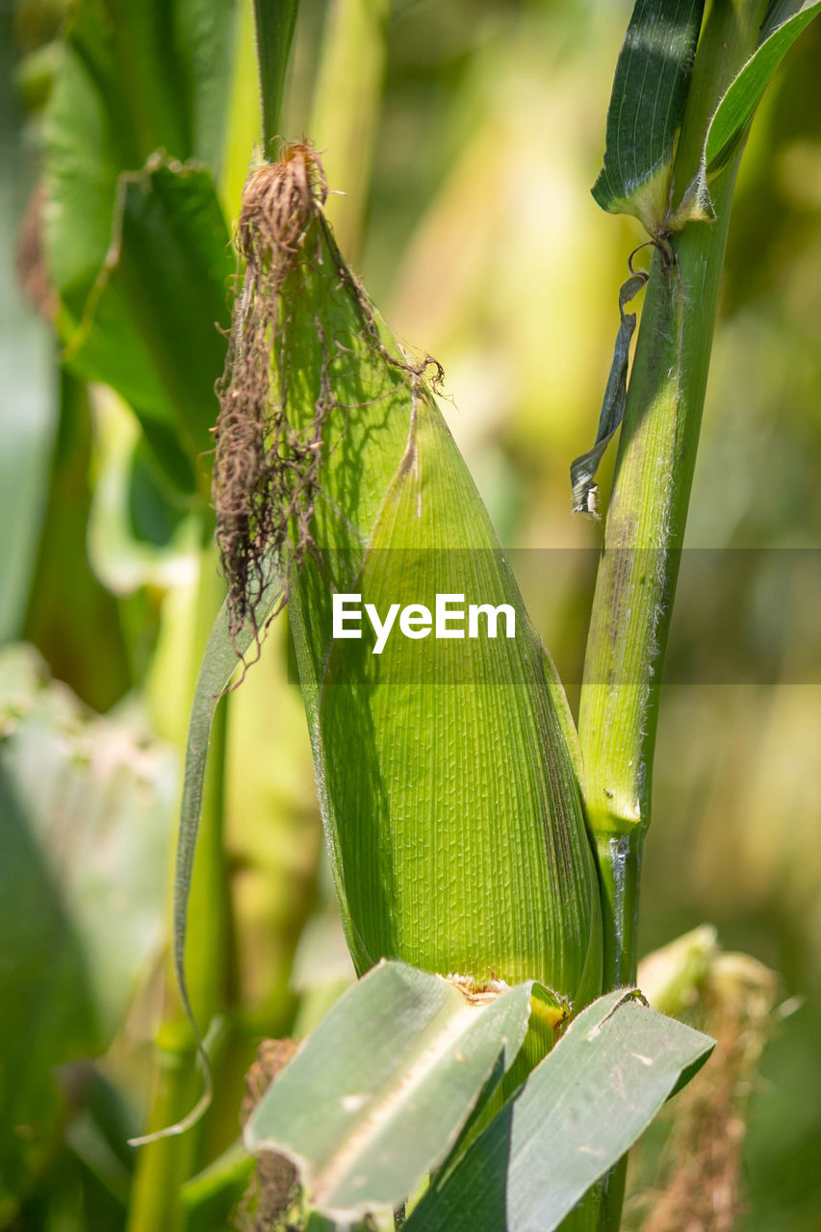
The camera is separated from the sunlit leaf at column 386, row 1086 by 319 millimeters.
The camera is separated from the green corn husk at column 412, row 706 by 361 millimeters.
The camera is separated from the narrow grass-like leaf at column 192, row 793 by 355 millimeters.
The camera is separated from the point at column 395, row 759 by 363 millimeters.
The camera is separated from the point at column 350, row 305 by 351 millimeters.
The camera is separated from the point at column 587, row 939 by 373 millimeters.
